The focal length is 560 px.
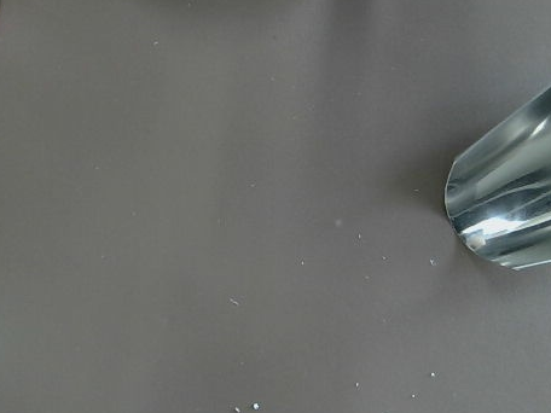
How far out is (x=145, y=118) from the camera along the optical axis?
0.359 m

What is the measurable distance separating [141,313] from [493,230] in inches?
8.35

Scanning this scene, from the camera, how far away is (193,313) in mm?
338

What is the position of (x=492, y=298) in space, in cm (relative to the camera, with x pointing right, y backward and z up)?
(12.4, -32.1, -5.3)

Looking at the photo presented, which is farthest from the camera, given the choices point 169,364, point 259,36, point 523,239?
point 259,36

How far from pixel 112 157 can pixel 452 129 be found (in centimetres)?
21.3

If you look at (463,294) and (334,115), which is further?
(334,115)

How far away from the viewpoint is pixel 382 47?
1.144 ft

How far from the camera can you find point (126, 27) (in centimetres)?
36.9

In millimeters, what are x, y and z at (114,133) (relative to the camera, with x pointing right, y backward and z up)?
(-104, -360, 47)

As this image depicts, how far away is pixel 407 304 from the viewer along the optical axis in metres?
0.325

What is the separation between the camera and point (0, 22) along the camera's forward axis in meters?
0.380

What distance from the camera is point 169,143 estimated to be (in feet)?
1.165

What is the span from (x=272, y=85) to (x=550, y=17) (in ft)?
0.575

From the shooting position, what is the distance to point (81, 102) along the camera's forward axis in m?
0.365

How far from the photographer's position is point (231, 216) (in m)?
0.344

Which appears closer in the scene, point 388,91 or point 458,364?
point 458,364

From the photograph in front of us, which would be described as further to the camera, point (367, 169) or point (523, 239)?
point (367, 169)

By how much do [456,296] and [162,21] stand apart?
0.833 ft

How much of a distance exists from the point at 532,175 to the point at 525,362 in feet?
0.344

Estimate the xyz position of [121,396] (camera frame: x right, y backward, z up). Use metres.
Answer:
(-0.092, -0.336, -0.114)

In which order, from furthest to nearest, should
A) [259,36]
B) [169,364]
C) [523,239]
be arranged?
[259,36] → [169,364] → [523,239]

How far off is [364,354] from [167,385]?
0.118 m
